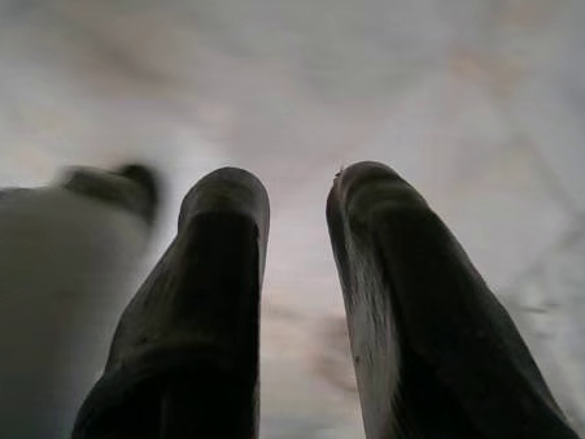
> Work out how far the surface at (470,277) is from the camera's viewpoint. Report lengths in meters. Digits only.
0.071
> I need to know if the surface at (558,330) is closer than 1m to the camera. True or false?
true
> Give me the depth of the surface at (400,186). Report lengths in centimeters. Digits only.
8.3
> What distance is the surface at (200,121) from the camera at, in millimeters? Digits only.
592
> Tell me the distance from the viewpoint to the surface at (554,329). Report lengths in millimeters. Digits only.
775
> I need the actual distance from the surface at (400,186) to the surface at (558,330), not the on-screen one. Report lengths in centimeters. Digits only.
80.5
